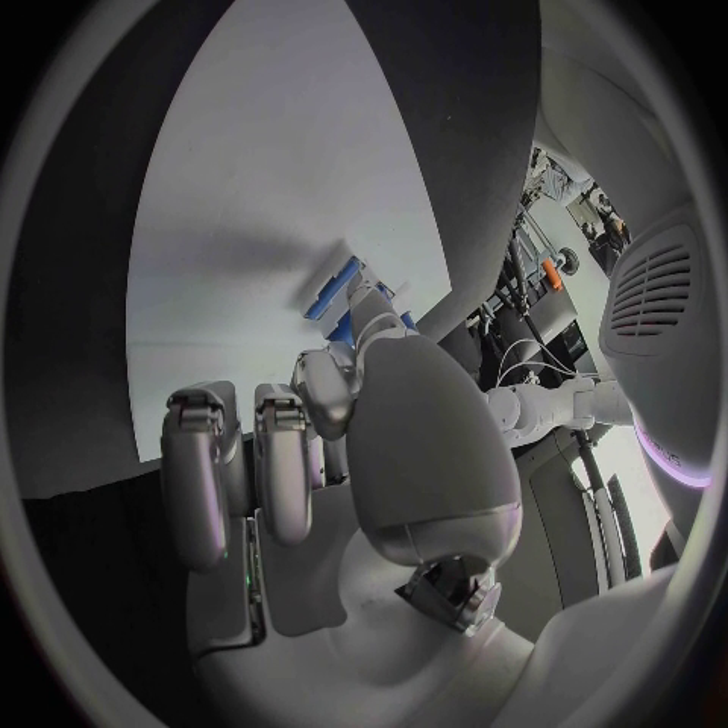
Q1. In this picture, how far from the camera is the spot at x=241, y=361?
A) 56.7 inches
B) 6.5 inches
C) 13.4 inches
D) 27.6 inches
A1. B

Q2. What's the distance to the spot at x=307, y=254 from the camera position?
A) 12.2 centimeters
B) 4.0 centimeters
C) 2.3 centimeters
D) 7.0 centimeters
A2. A

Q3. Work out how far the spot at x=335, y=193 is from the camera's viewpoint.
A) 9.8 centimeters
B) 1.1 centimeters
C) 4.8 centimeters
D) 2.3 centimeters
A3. A

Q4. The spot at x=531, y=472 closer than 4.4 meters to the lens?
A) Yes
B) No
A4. A

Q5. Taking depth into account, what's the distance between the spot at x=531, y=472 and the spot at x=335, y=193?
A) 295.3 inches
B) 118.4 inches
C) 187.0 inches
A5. B

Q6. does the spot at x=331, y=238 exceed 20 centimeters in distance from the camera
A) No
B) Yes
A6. A

